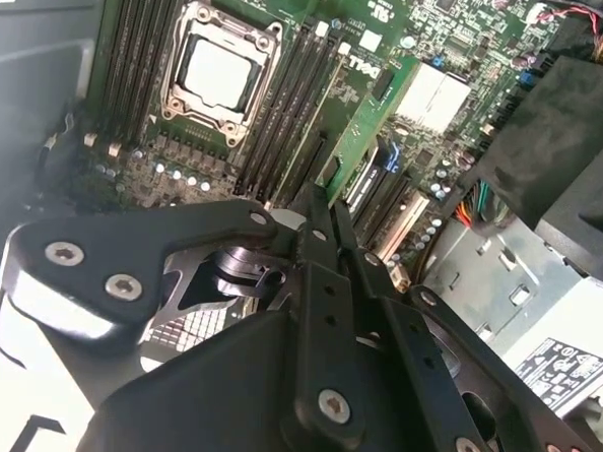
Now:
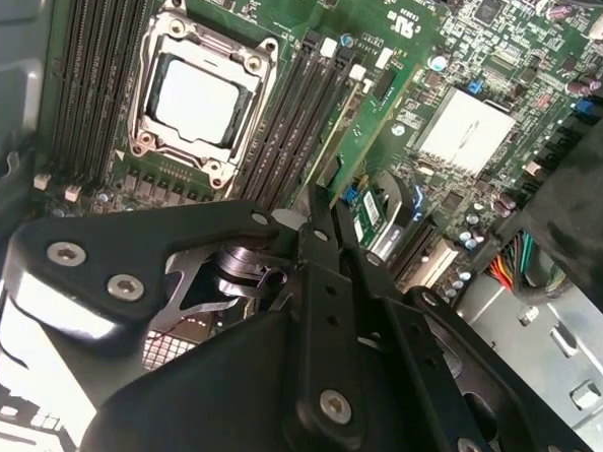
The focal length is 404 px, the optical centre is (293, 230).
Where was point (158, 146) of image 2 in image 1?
[185, 111]
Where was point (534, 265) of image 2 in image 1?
[489, 207]
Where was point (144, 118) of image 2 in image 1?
[175, 87]
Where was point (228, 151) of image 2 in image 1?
[242, 115]
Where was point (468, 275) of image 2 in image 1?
[439, 222]
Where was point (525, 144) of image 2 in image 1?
[481, 109]
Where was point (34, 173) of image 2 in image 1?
[83, 132]
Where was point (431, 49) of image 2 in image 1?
[403, 31]
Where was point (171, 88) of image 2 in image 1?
[197, 62]
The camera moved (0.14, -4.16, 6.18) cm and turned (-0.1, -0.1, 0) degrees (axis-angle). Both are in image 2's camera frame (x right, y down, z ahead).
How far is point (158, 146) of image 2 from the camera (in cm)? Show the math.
In image 1: (185, 111)
Lens distortion: small
Without the rotation = (185, 111) rotated by (0.1, 0.1, 0) degrees = (186, 110)
Shift in y = 110 - 146 = -36 px
Pixels from centre = 110 - 230 = -120 px
Depth = (focal length · move down - pixels from centre · move ahead) / shift = (404 · (-4.16) - (-120) · 6.18) / (-36) = (-1680.64 - (-741.6)) / (-36) = -939.04 / (-36) = 26.1 cm
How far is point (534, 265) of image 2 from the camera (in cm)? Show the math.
In image 1: (489, 207)
Lens distortion: small
Without the rotation = (489, 207) rotated by (0.1, 0.1, 0) degrees = (490, 206)
Shift in y = 206 - 265 = -59 px
Pixels from centre = 206 - 230 = -24 px
Depth = (focal length · move down - pixels from centre · move ahead) / shift = (404 · (-4.16) - (-24) · 6.18) / (-59) = (-1680.64 - (-148.32)) / (-59) = -1532.32 / (-59) = 26.0 cm
